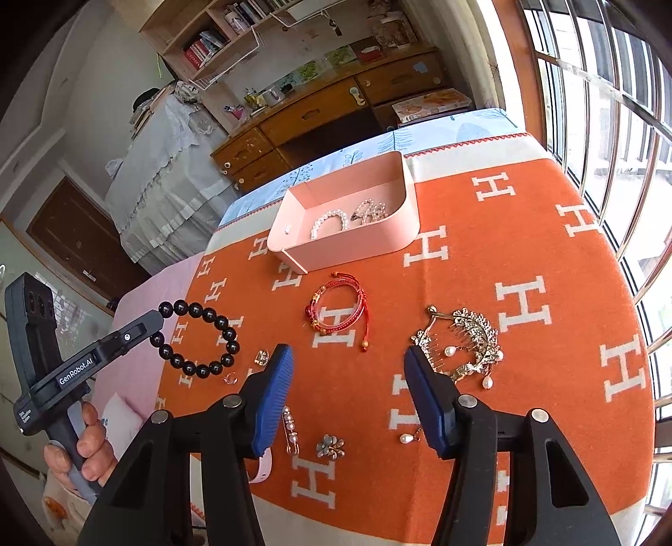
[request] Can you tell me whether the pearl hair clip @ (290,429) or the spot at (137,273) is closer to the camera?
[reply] The pearl hair clip @ (290,429)
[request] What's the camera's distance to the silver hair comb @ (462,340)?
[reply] 18.4 centimeters
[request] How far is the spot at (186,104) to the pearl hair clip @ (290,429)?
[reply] 163.9 centimeters
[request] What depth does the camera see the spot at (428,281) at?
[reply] 22.6 centimeters
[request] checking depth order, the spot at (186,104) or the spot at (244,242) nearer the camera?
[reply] The spot at (244,242)
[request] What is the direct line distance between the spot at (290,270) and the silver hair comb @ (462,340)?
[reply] 22.8 centimeters
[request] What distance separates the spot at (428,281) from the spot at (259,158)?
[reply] 121.2 centimeters
